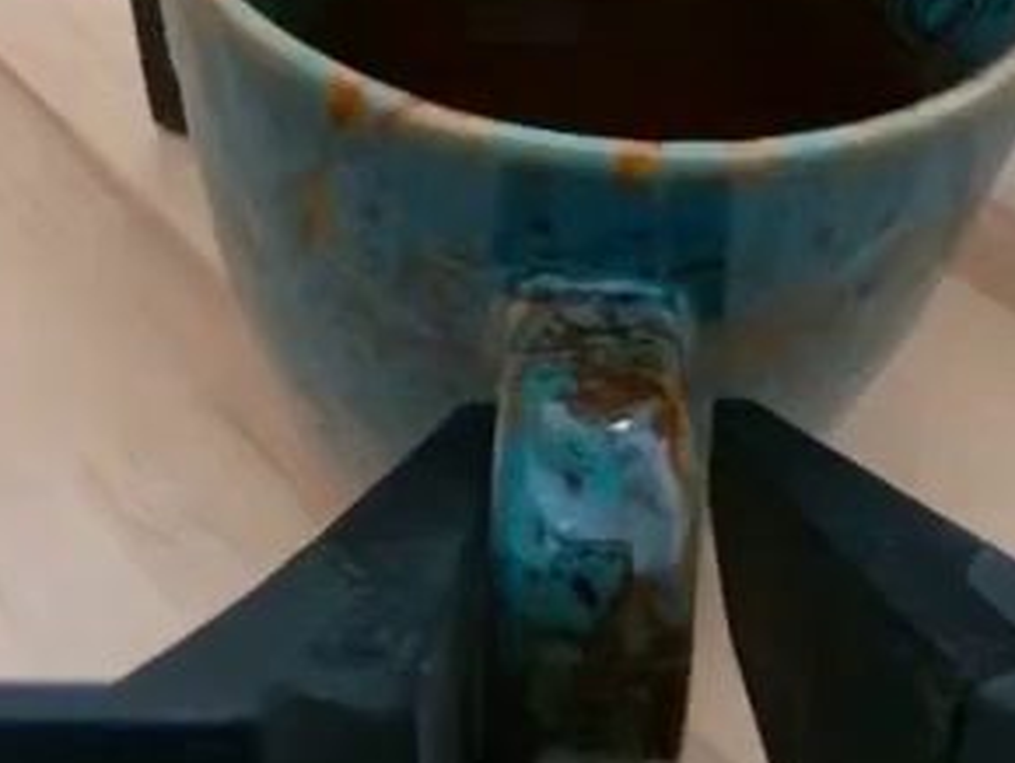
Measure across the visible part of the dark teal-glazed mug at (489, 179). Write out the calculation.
Physical size ≈ 8.3 cm
Edge pixels: (166, 13), (870, 374)
Size in pixels = √((870 - 166)² + (374 - 13)²) = 791 px
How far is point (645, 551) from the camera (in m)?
0.080
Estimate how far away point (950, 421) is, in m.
0.213
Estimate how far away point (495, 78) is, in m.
0.180
